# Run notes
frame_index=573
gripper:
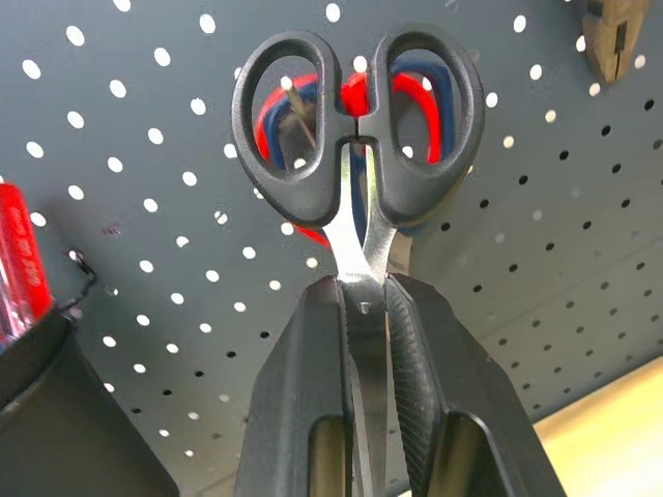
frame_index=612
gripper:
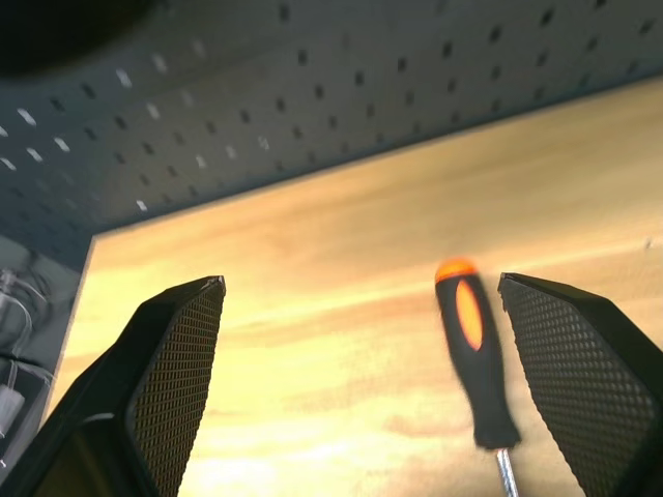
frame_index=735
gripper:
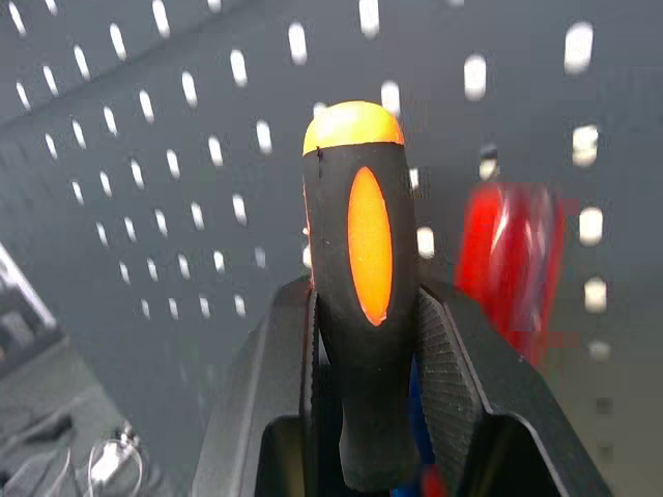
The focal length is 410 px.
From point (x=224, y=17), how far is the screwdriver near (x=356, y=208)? I get 9.6 cm.
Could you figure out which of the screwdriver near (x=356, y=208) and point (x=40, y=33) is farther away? Point (x=40, y=33), I'd say.
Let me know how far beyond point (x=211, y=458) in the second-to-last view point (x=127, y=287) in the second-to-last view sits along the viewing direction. My estimate is 8.4 cm.
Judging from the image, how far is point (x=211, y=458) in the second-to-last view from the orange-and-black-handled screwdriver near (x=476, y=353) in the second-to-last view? The distance is about 15.4 cm.
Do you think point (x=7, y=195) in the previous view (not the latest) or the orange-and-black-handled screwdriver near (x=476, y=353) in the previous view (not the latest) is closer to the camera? The nearer one is the orange-and-black-handled screwdriver near (x=476, y=353) in the previous view (not the latest).
